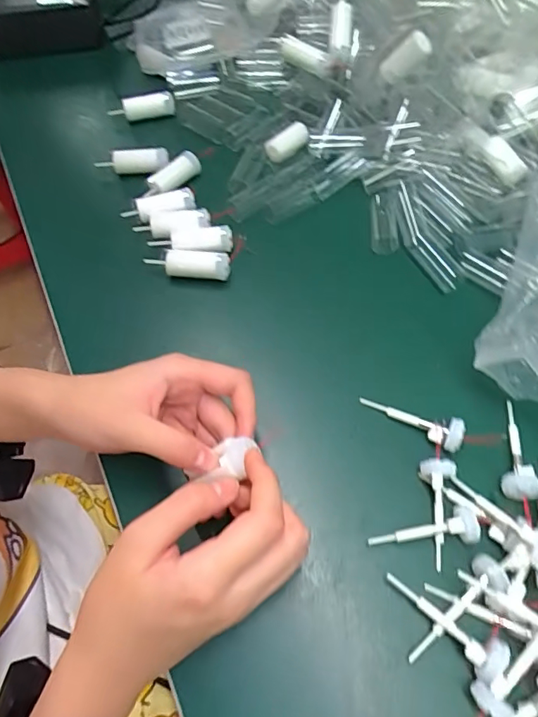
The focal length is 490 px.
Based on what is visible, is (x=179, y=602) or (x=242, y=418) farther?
(x=242, y=418)

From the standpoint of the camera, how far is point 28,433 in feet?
1.06

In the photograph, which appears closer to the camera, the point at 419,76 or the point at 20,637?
the point at 20,637

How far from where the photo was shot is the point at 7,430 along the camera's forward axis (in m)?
0.33

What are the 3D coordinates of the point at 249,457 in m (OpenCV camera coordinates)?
(-0.010, 0.051, 0.255)

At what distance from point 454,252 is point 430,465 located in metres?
0.19

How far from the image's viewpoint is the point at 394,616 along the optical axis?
291 millimetres

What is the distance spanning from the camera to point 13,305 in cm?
130.7

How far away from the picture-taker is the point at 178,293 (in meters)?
0.73

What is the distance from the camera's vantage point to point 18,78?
0.56m

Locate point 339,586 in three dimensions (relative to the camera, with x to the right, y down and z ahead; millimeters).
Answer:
(45, 147, 317)

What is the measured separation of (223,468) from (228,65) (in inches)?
17.69

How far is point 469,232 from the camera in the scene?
0.41 metres

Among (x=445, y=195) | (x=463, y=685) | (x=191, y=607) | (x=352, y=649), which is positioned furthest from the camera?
(x=445, y=195)

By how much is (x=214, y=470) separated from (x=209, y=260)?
0.19 m

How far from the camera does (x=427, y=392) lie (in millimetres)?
434

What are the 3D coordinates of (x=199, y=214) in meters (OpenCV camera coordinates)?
(-0.058, -0.121, 0.414)

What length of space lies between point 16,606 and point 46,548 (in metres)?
0.08

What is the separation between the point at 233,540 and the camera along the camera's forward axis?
0.22 meters

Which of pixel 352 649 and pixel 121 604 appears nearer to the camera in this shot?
pixel 121 604

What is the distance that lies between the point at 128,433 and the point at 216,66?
1.402 ft

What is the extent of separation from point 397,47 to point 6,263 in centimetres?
113.3

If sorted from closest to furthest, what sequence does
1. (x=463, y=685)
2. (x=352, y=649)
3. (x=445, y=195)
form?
(x=463, y=685) < (x=352, y=649) < (x=445, y=195)
